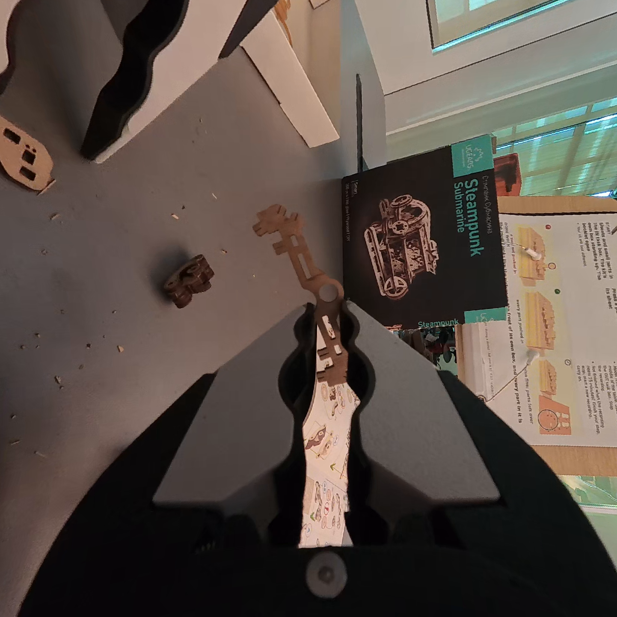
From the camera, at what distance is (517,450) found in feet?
0.22

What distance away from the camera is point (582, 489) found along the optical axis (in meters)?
3.05

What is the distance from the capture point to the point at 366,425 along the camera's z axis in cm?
7.7

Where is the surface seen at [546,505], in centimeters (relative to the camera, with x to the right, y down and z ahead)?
(4.3, 3.6, 5.7)

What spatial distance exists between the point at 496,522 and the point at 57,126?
0.623 ft

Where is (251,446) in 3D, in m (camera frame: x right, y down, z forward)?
(-0.012, 0.030, 0.073)

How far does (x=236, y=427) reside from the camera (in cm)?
7.8

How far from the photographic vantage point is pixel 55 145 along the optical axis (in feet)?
0.47

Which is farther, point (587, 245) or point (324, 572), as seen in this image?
point (587, 245)

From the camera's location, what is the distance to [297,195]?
328 millimetres

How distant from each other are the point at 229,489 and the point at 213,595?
0.063ft

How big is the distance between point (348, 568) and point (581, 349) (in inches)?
17.81

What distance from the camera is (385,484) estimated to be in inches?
2.54

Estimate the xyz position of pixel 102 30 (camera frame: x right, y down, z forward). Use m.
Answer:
(-0.090, -0.122, 0.169)

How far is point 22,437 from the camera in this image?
118mm

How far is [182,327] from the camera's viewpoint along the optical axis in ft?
0.61

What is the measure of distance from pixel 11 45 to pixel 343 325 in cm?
12.4

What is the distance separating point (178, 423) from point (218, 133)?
0.21m

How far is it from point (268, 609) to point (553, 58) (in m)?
3.85
